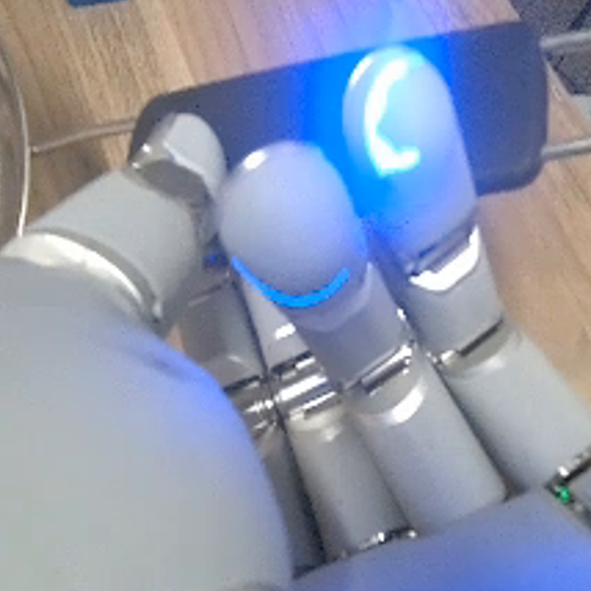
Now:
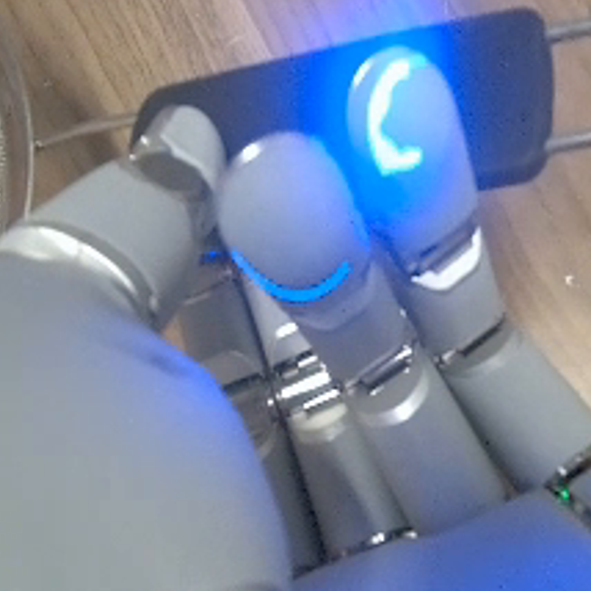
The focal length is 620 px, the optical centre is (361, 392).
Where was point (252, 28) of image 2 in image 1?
[190, 82]
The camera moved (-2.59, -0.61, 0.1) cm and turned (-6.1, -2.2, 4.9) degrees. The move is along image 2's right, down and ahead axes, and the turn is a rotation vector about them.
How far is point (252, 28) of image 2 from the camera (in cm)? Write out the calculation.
Same point in image 1: (190, 82)
Lens distortion: small, but non-square pixels can throw off triangulation
Depth ≈ 21.5 cm
